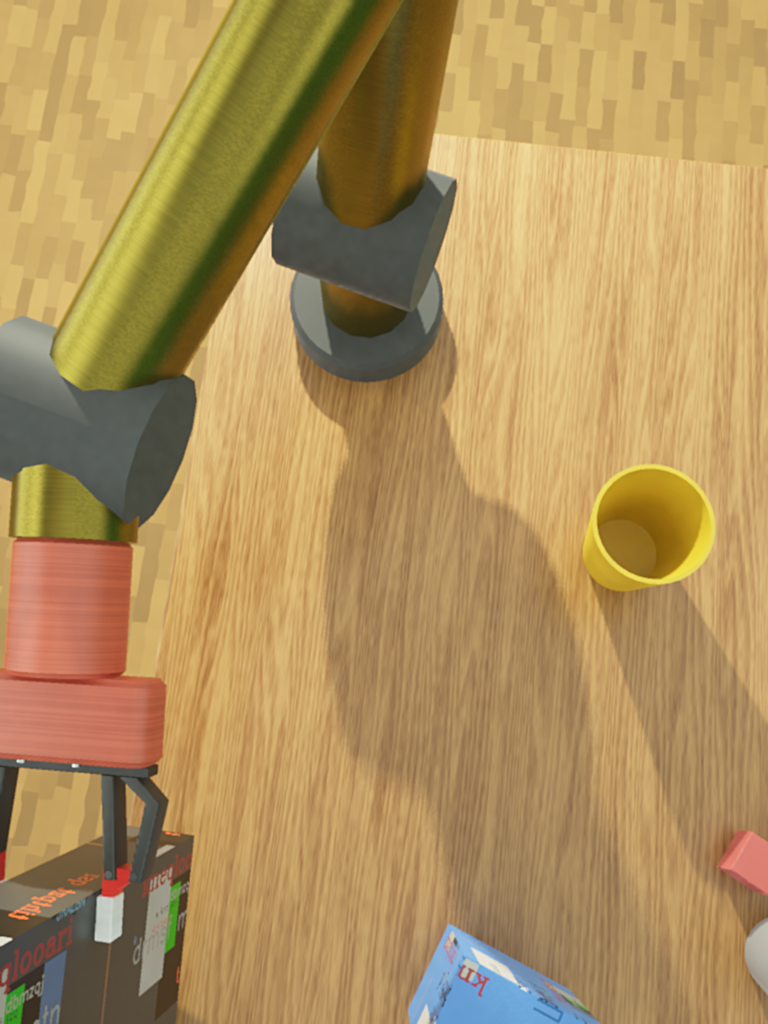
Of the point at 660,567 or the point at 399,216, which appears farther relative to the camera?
the point at 660,567

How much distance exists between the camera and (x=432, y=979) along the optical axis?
728 mm

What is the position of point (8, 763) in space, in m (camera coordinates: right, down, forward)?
(-0.217, 0.146, 0.621)

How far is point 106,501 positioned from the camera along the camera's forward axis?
60.1cm

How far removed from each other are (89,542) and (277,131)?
0.804 ft

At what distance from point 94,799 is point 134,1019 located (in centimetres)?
96.6

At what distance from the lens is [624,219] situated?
930 mm

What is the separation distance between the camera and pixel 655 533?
84.8 centimetres

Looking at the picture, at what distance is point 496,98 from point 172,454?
4.749 ft

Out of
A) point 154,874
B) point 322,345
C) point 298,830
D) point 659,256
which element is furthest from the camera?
point 659,256

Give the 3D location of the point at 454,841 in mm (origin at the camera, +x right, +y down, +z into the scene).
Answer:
(53, 247, 803)

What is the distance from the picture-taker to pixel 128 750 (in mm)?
596

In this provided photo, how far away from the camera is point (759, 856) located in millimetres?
772

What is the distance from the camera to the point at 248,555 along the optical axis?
85.6cm

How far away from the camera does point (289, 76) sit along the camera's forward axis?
534 mm

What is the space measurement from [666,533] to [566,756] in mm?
188

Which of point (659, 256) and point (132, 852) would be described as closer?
point (132, 852)
